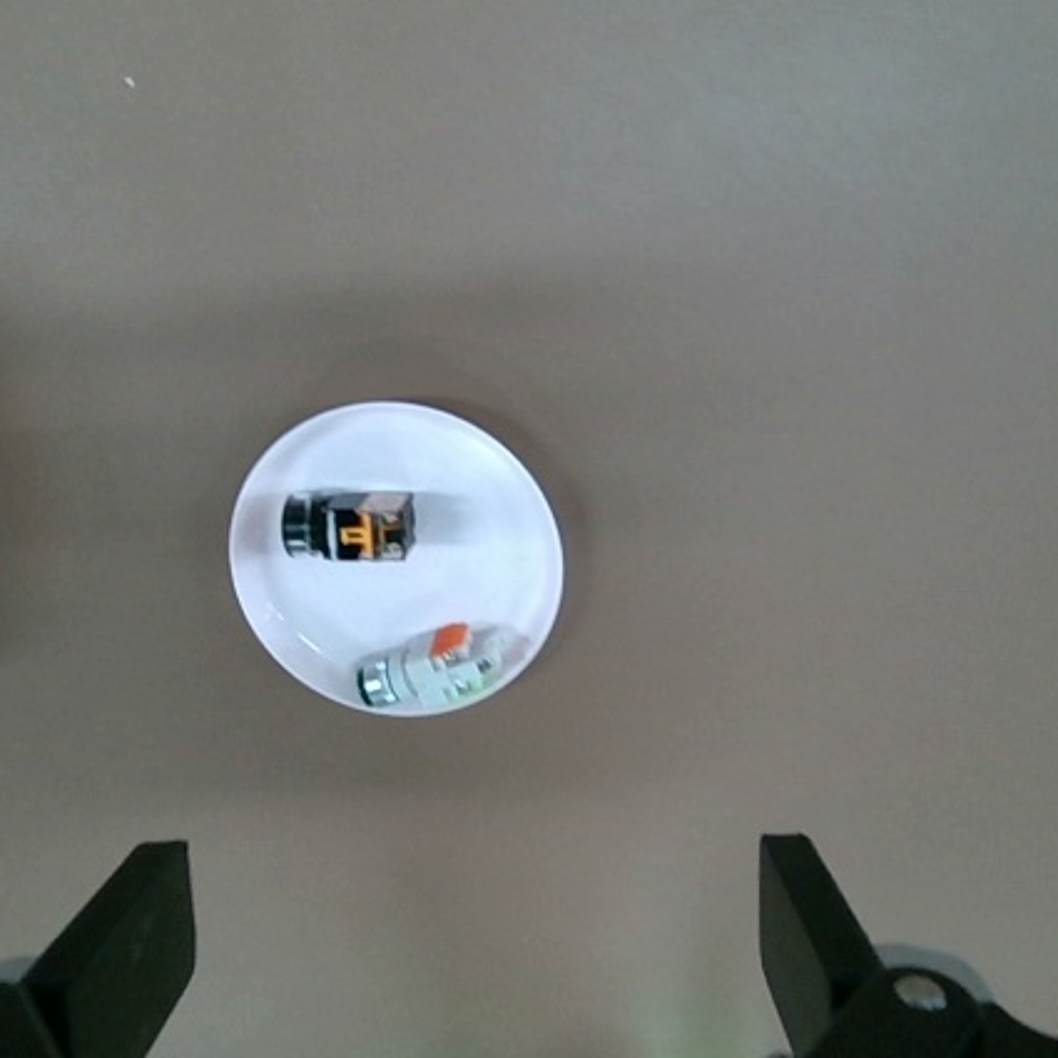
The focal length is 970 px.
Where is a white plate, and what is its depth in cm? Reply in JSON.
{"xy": [479, 563], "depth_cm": 54.1}
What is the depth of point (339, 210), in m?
0.49
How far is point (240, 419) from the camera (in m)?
0.53
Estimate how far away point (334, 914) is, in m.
0.63
